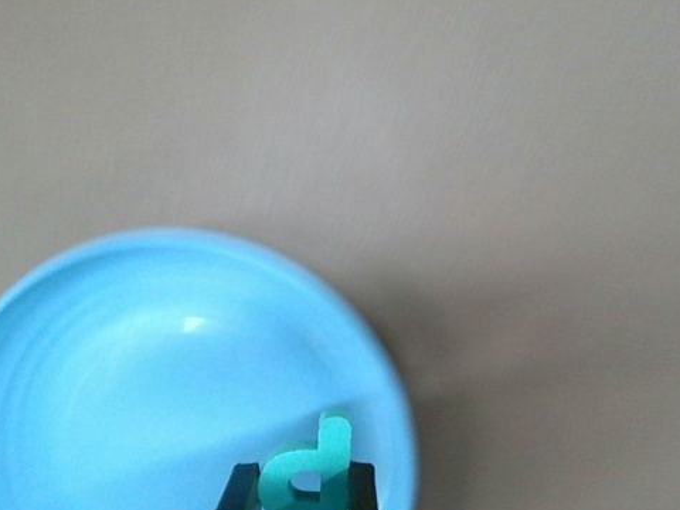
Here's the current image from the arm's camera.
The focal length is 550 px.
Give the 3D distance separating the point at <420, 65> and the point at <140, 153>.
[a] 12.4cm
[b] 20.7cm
a
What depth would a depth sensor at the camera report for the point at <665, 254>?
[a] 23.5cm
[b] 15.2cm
a
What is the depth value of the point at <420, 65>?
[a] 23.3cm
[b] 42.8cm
a
